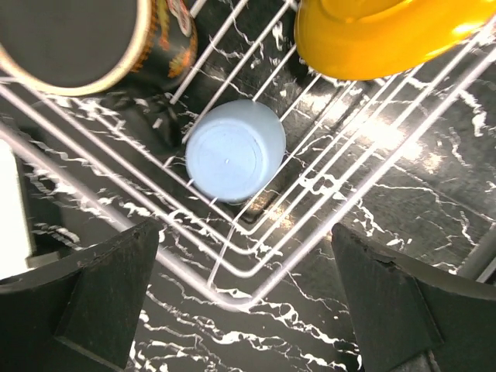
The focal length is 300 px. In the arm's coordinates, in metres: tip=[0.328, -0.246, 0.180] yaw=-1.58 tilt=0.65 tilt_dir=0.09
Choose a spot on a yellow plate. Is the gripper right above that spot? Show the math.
Yellow plate: at (349, 39)
Spot straight below the gripper: (258, 172)
Offset right in the image ≈ 0.060 m
Offset up in the image ≈ 0.105 m
Image right, in the arm's axes = (cos(yaw), sin(yaw)) = (cos(-1.58), sin(-1.58)) = (-0.009, -1.000)
Image up, in the arm's axes = (-sin(yaw), cos(yaw)) = (1.000, -0.009)
Move = offset right * image right + offset up * image up = 0.060 * (-0.009, -1.000) + 0.105 * (1.000, -0.009) = (0.104, -0.061) m
Goal = tip + move = (0.328, -0.246) + (0.104, -0.061) = (0.432, -0.307) m
Distance to move = sqrt(0.104^2 + (-0.061)^2) = 0.121 m
Lined up (within 0.02 m)? 0.121 >= 0.02, so no
